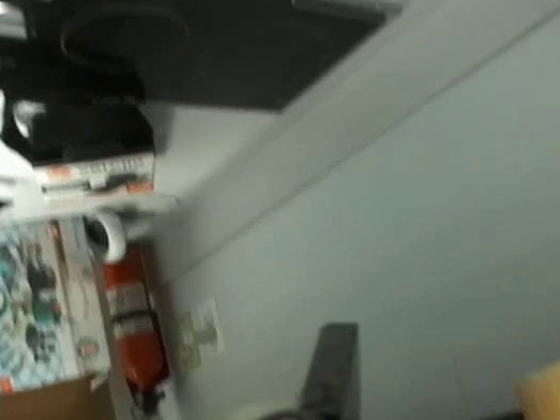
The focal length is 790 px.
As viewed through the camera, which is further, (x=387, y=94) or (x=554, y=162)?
(x=387, y=94)

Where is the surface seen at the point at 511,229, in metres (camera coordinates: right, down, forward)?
(0.289, 0.024, 0.955)

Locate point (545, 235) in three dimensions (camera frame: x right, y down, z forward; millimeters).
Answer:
(321, 30, 917)

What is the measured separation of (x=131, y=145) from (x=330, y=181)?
0.974ft

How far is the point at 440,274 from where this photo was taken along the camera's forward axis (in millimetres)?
1053

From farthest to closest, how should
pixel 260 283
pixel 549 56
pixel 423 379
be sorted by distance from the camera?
pixel 260 283 → pixel 423 379 → pixel 549 56

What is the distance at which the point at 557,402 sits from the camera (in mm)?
510

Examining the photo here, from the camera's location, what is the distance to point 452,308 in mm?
1038

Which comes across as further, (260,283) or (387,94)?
(260,283)

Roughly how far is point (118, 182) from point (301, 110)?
0.296 meters

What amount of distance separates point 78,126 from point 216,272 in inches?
18.65

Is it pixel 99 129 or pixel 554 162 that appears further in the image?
pixel 99 129

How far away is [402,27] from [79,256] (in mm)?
727

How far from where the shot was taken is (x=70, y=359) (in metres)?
1.408

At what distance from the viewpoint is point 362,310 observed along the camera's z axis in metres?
1.181

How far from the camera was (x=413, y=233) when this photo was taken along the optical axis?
108.8 cm

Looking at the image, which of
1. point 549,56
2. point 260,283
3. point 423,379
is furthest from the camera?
point 260,283

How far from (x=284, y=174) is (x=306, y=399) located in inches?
46.59

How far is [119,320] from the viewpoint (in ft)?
5.142

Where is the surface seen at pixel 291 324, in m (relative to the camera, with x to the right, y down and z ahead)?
(0.021, 0.190, 1.316)

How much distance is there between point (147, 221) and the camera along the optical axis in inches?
63.96

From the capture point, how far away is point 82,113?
1084mm

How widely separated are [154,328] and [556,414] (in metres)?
1.178
